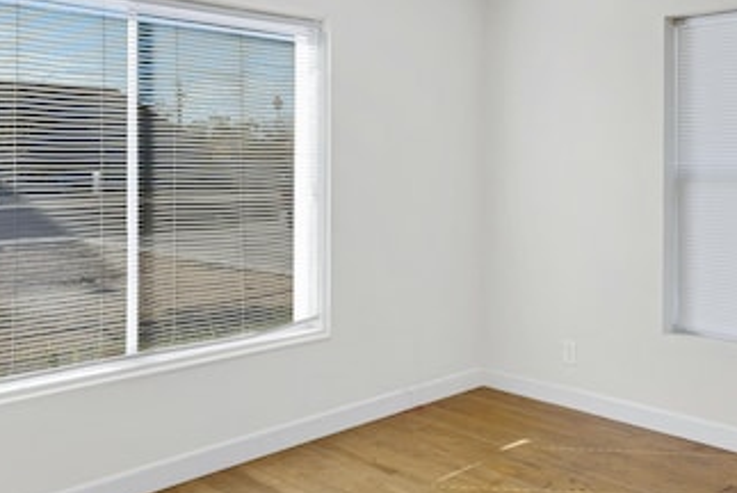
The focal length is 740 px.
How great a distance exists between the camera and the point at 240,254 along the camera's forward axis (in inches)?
148

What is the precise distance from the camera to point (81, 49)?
10.4 ft

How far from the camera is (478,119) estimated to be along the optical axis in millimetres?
4609

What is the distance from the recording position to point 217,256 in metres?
3.67

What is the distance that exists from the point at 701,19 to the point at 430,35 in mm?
1519

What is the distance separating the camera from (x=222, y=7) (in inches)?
139

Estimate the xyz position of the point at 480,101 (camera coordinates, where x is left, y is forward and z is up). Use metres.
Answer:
(-0.72, 4.61, 0.92)

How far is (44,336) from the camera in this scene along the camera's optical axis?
10.5 ft

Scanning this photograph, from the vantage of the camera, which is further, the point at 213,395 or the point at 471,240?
the point at 471,240

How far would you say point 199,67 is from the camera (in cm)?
352

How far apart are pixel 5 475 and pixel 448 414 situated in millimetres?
2192

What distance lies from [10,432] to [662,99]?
3.29m

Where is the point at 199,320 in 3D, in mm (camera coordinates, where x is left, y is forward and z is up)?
(778, 3638, -339)

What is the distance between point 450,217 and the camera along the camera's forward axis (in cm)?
451

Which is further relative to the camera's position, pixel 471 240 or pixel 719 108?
pixel 471 240

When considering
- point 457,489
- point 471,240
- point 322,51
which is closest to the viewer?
point 457,489

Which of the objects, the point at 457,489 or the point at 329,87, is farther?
the point at 329,87

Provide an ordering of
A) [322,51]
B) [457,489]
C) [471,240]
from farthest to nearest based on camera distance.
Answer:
[471,240] → [322,51] → [457,489]

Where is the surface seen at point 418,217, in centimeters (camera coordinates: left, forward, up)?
(-31, 433, 17)

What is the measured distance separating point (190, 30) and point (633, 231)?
2.46 metres

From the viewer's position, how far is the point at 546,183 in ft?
14.1

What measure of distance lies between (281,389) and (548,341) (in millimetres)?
1591

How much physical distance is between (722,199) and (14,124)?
3.23 metres
